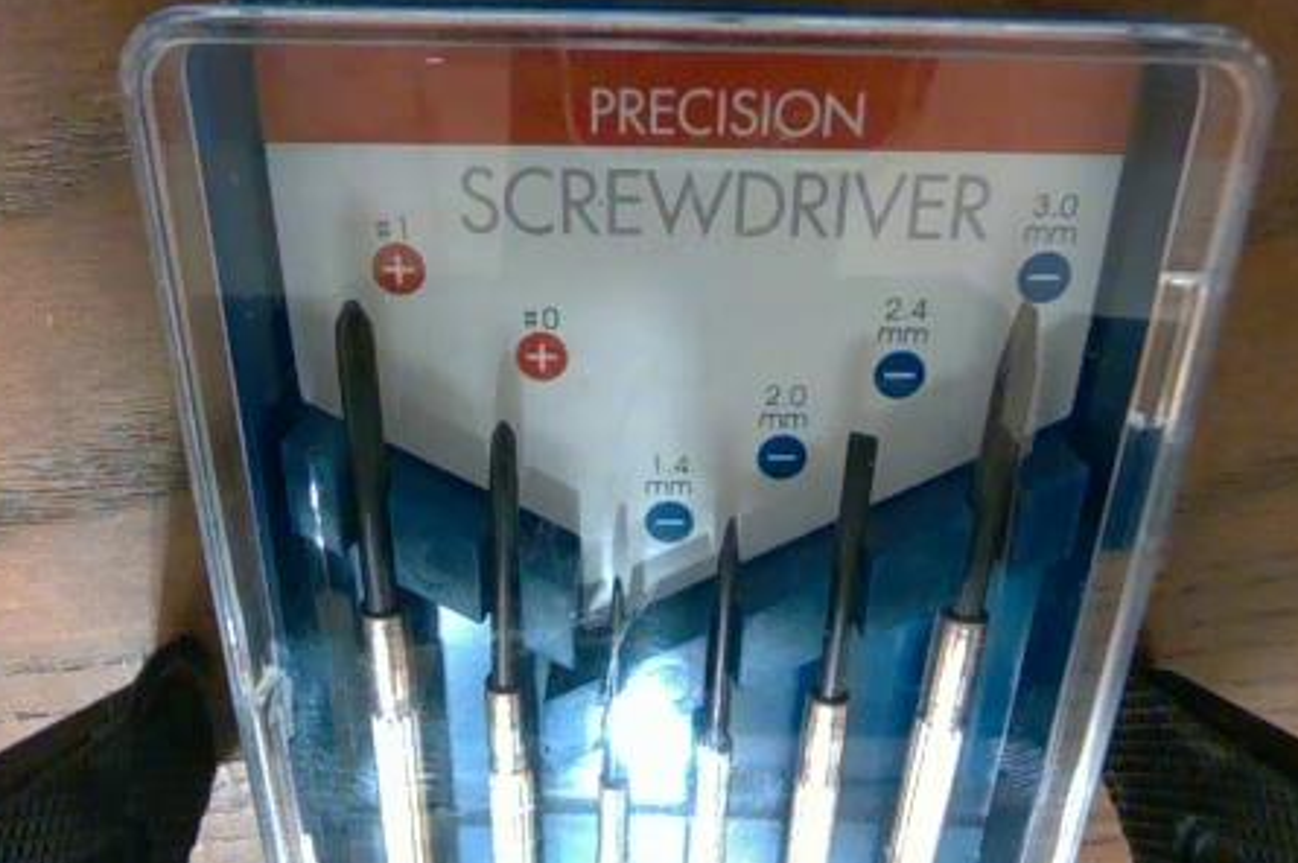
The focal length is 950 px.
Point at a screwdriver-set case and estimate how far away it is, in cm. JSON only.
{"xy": [695, 307], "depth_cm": 7.5}
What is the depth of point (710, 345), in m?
0.08
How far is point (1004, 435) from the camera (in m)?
0.08
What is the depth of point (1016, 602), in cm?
8.1
